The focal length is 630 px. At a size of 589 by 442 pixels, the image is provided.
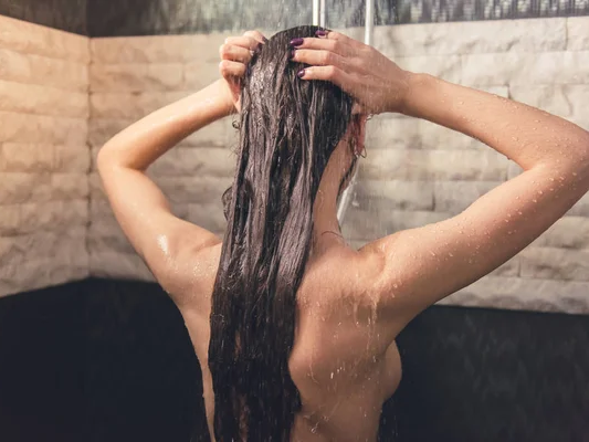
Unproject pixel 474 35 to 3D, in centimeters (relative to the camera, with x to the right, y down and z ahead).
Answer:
(46, -47, 160)

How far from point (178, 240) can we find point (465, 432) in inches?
39.2

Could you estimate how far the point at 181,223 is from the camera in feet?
3.85

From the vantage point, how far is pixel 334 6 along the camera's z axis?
66.3 inches

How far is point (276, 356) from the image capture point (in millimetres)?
1029

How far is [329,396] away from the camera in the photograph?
1.04m

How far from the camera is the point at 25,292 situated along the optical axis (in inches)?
72.2

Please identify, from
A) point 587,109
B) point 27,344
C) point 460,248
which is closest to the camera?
point 460,248

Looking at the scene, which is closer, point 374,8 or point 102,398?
point 374,8

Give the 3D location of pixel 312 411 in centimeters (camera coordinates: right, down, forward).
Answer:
(3, 32, 106)

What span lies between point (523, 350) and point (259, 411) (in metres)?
0.86

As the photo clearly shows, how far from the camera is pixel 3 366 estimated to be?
1736mm

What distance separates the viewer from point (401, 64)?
1.67m

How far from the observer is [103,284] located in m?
2.06

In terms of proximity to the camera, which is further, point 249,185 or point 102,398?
point 102,398

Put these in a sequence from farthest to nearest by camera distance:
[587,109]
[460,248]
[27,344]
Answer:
[27,344] > [587,109] > [460,248]

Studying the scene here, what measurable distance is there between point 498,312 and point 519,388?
0.66 ft

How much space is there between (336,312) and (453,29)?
94 centimetres

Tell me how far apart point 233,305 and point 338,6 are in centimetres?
97

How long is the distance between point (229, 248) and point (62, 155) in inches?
44.1

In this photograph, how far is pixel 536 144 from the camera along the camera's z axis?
976 millimetres

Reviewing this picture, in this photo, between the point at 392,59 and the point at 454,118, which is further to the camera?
the point at 392,59

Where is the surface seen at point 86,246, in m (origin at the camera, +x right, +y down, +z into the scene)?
(-0.68, 0.08, 2.07)
